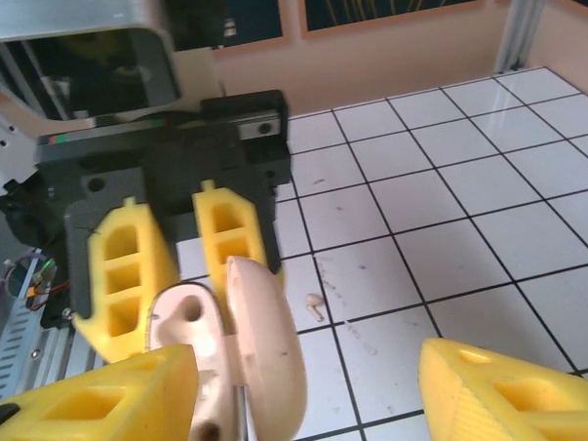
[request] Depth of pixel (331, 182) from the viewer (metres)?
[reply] 0.551 metres
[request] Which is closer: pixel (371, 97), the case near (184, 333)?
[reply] the case near (184, 333)
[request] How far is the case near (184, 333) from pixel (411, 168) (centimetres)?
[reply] 49.3 centimetres
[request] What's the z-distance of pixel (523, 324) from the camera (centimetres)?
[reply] 37.5 centimetres
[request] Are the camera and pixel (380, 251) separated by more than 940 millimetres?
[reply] no
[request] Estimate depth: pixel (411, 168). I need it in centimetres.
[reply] 55.0 centimetres
